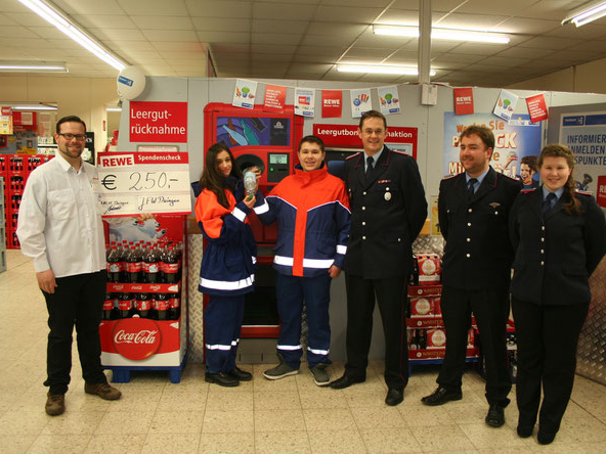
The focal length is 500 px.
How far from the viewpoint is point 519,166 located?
164 inches

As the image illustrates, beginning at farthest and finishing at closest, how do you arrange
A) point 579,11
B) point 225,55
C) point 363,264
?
1. point 225,55
2. point 579,11
3. point 363,264

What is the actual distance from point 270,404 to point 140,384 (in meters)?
0.97

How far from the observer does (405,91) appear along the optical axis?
405 centimetres

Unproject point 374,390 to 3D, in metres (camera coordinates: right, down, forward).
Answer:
(0.49, 1.13, 3.47)

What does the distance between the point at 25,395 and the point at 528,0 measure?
7236mm

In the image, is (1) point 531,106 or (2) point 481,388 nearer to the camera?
(2) point 481,388

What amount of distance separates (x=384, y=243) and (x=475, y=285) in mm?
611

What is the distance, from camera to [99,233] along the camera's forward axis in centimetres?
322

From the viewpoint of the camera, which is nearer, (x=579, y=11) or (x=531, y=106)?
(x=531, y=106)

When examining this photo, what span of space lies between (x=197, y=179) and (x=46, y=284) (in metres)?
1.39

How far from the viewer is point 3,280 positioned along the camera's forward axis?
22.7ft

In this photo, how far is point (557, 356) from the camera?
2.66 meters

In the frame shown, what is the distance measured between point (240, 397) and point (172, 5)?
19.6 ft

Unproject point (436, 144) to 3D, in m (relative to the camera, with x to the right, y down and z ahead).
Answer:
(1.10, -0.68, 4.09)

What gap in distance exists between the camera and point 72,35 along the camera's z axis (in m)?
8.56

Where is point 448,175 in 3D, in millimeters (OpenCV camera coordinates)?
(1196, -424, 4090)

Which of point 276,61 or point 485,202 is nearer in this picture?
point 485,202

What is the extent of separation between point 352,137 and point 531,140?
153 cm

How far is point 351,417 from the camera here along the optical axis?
307 cm

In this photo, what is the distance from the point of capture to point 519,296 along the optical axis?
8.88ft

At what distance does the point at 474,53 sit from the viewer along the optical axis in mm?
9629

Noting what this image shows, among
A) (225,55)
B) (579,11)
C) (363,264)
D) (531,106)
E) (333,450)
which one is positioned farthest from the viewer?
(225,55)
